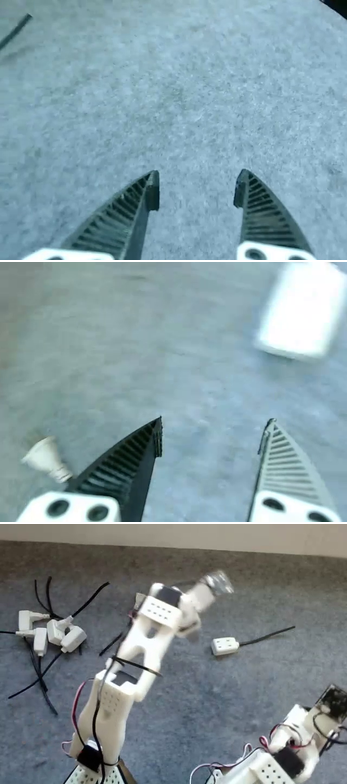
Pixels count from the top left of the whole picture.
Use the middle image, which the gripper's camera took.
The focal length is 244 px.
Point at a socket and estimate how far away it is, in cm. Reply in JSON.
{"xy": [301, 308], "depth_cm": 13.3}
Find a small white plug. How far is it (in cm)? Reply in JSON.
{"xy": [45, 457], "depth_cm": 21.0}
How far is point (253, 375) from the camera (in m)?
0.162
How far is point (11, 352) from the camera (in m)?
0.208
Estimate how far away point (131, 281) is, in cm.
17.6
